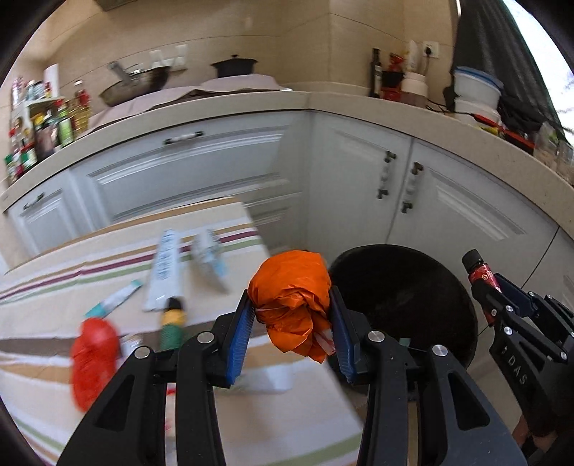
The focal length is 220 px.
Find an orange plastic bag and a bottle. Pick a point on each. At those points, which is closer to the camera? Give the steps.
Orange plastic bag: at (290, 287), depth ~ 9.4 cm
Bottle: at (375, 63), depth ~ 61.5 cm
Depths: 9.4 < 61.5
Answer: orange plastic bag
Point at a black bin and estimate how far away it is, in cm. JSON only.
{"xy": [407, 295], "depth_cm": 39.0}
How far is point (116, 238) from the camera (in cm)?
28.9
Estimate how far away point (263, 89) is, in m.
0.56
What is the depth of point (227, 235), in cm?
29.2
